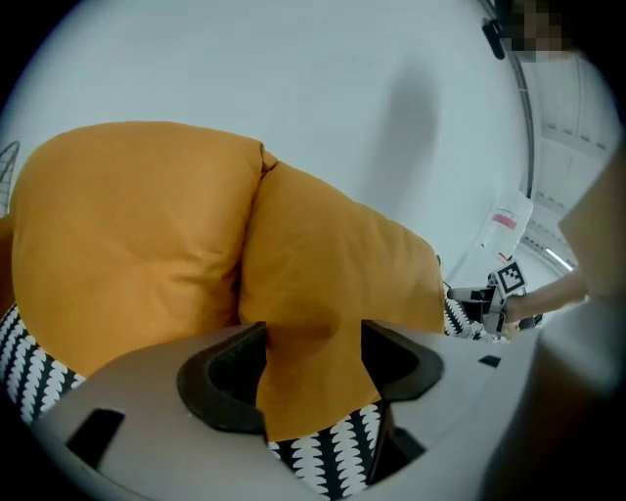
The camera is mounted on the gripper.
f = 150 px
* **depth to point (354, 181):** 35.2 cm
* **point (435, 155) distance from lens:** 36.7 cm
* **deeper of point (378, 163) and point (412, 209):** Point (412, 209)
* **depth to point (372, 116):** 27.6 cm
* **distance from camera to point (424, 129):** 31.5 cm
